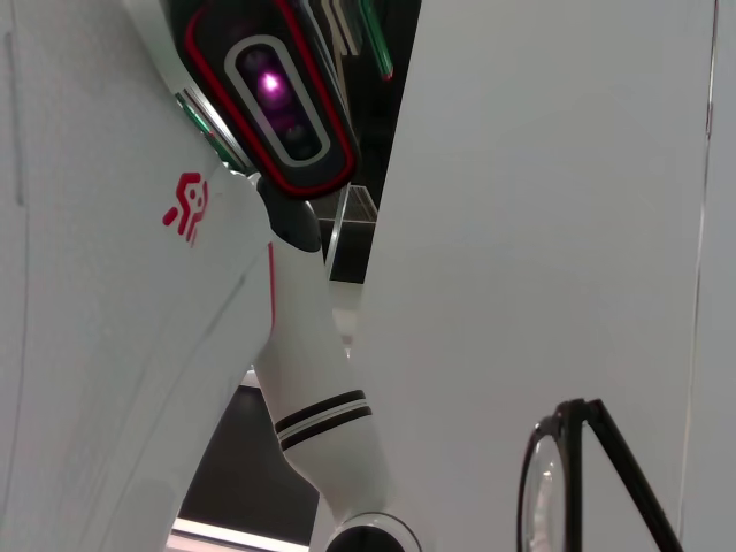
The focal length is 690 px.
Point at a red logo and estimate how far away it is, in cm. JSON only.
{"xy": [192, 189], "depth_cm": 28.5}
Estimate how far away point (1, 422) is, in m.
0.218
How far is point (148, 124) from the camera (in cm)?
25.7
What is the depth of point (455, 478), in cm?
70.8
